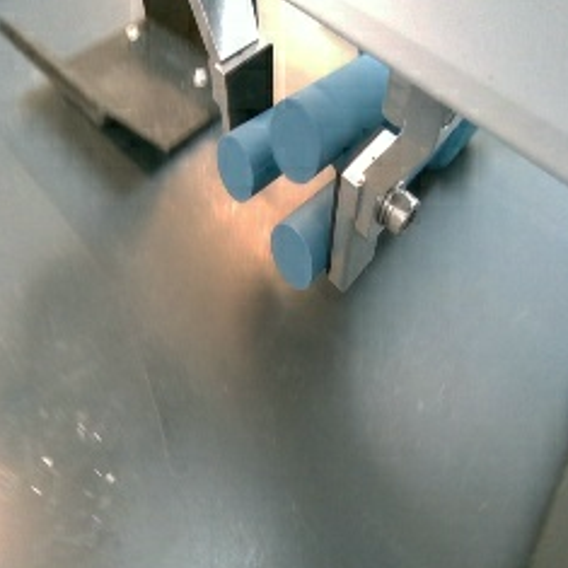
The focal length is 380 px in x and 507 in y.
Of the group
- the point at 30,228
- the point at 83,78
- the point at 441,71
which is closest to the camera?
the point at 441,71

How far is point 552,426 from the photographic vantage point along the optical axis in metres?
0.14

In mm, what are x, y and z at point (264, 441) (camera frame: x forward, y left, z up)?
(135, 7, -42)

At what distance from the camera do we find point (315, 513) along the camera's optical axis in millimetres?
123

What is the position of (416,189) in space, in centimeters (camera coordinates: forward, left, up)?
(19.9, -7.0, 3.7)

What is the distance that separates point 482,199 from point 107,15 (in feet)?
1.01

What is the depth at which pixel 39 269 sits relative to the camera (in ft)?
0.57

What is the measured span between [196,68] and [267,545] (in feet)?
0.72

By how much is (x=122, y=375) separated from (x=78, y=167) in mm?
114

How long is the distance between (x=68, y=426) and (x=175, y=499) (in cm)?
4.7

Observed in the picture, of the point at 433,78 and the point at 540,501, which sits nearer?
the point at 433,78

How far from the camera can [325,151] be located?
0.12 m

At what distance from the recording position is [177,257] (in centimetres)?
17.8

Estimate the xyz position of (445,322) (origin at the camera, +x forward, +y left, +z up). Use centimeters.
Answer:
(15.8, -6.8, -1.2)

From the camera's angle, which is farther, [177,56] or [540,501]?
[177,56]

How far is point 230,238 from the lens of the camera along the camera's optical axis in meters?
0.18

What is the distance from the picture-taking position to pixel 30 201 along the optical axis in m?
0.20

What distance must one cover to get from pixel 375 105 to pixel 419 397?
0.269ft

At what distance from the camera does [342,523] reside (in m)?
0.12

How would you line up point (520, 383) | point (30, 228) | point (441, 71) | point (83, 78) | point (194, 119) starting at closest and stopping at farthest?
point (441, 71), point (520, 383), point (30, 228), point (194, 119), point (83, 78)

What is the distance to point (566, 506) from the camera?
0.371 feet

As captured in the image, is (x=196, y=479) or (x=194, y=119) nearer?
(x=196, y=479)
